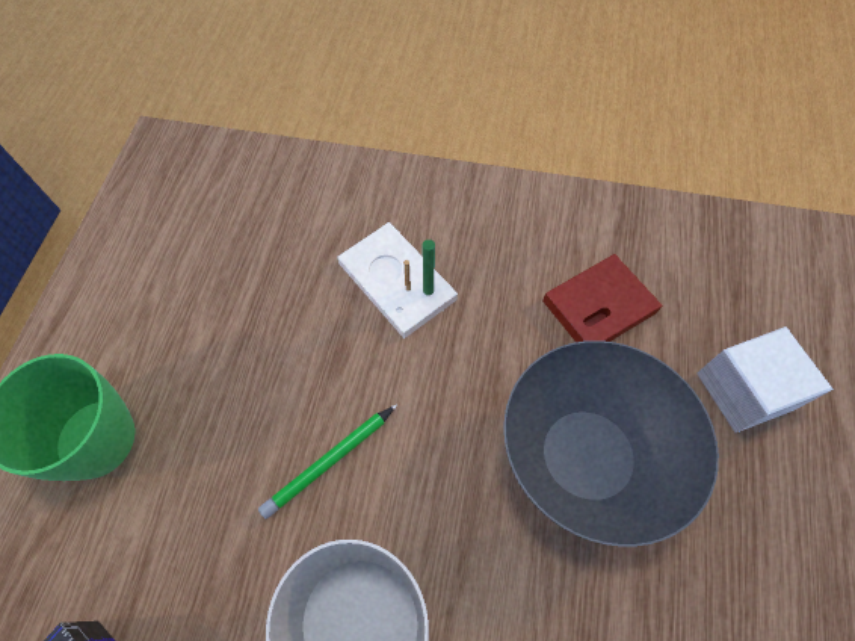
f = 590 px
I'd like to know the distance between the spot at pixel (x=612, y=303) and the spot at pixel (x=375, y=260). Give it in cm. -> 17.7
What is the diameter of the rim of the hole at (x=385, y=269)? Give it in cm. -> 2.6
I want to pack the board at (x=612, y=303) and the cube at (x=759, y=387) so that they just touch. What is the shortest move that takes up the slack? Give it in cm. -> 4.9
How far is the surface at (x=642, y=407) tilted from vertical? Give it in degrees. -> 40
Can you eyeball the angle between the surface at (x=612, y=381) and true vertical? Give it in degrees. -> 37
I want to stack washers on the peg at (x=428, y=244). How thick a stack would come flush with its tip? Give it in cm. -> 6.3
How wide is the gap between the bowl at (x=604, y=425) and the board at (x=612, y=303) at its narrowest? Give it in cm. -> 2.8
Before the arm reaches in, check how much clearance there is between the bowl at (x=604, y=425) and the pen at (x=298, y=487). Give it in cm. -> 8.1
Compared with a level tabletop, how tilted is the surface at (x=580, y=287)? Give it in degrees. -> 0
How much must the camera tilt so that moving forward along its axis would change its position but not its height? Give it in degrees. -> 65
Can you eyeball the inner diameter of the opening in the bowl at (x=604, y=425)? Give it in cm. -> 11.6
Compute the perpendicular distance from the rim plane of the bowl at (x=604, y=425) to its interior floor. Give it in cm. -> 4.8
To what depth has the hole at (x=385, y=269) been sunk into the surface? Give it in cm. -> 0.3
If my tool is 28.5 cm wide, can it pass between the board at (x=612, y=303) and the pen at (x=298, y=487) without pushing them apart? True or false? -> False
